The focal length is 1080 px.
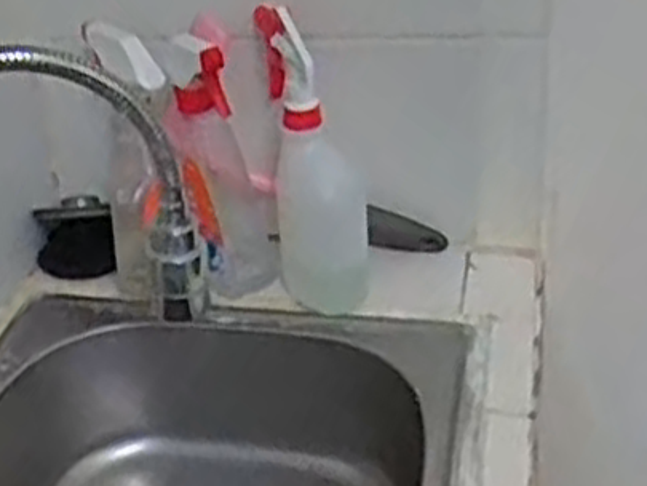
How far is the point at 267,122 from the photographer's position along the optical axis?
93.7 cm

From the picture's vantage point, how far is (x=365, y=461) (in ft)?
2.968

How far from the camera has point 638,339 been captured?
3.343ft

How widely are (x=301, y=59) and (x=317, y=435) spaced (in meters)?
0.315

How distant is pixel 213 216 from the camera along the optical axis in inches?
35.88

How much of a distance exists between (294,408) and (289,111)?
25.0 cm

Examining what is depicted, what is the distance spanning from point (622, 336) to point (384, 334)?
0.272 metres

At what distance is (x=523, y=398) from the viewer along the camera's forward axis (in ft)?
2.634

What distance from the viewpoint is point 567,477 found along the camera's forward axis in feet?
3.781

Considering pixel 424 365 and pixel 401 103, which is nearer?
pixel 424 365

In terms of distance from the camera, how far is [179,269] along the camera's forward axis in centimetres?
67.6

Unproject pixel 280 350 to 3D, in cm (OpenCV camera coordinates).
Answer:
(-3.6, 9.0, 89.3)

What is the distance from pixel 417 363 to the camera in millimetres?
838

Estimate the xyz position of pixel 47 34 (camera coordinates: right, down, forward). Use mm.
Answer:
(-260, -197, 1003)

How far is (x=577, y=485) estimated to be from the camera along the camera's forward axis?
1155 millimetres

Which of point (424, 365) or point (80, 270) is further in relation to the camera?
point (80, 270)

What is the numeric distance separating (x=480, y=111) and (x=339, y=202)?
14.5cm

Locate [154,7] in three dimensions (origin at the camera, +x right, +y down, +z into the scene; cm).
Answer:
(-15.3, -21.3, 96.8)

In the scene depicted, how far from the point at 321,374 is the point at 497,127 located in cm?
25.9

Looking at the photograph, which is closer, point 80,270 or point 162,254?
point 162,254

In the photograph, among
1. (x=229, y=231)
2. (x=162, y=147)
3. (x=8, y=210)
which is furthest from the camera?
(x=8, y=210)

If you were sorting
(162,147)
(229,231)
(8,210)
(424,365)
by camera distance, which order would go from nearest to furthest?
(162,147) < (424,365) < (229,231) < (8,210)

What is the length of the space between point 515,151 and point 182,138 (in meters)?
0.288
